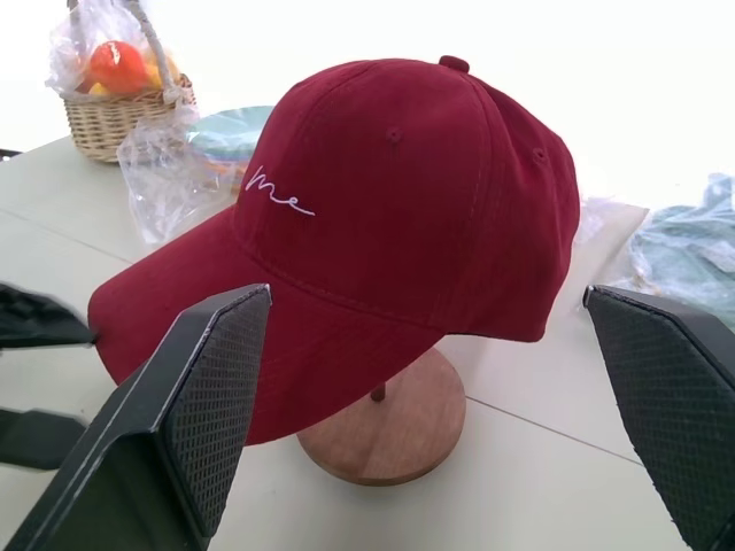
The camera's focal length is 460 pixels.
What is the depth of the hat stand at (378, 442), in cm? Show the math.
True size: about 12.1 cm
Edge pixels: (330, 473), (463, 389)
Size in the image = sqrt((463 - 330)^2 + (473 - 389)^2) = 157 px
Distance from the camera = focal length * true size / size in the image = 460 * 12.1 / 157 = 35.5 cm
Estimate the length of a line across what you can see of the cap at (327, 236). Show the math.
True size: about 13.0 cm
Edge pixels: (277, 104), (383, 381)
Size in the image = sqrt((383 - 277)^2 + (381 - 104)^2) = 297 px
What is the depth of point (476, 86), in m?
0.192
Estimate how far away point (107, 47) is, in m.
0.631
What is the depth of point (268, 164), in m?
0.195
